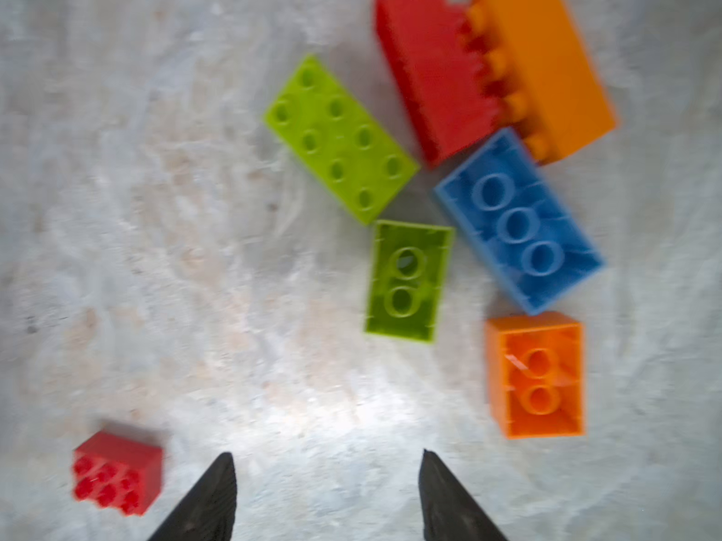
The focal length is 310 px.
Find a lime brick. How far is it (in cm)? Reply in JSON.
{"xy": [316, 116], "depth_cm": 12.9}
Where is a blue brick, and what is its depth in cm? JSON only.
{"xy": [525, 235], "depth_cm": 12.4}
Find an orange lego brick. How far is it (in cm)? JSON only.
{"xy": [534, 350], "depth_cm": 13.4}
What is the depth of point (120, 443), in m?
0.202
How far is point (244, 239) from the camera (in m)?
0.168
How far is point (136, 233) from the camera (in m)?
0.181
